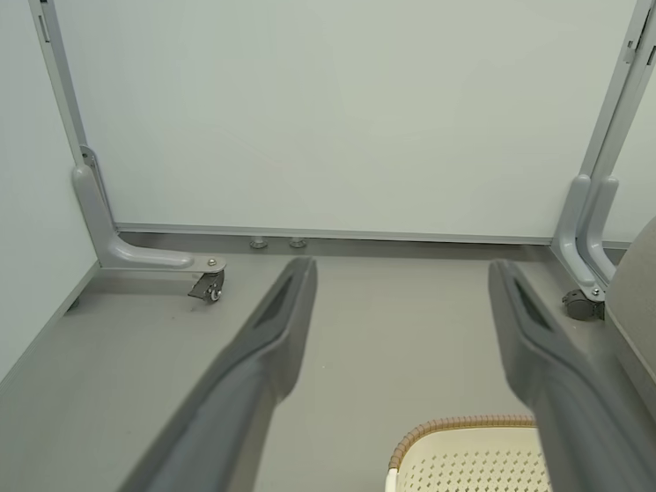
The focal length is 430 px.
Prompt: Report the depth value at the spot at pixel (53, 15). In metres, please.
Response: Approx. 0.698 metres.

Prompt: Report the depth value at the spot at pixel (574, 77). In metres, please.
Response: Approx. 0.737 metres.

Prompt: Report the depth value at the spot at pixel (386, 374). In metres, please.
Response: Approx. 0.700 metres.

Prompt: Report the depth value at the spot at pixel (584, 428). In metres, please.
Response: Approx. 0.059 metres.

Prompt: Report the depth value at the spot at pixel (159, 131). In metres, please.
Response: Approx. 0.813 metres.

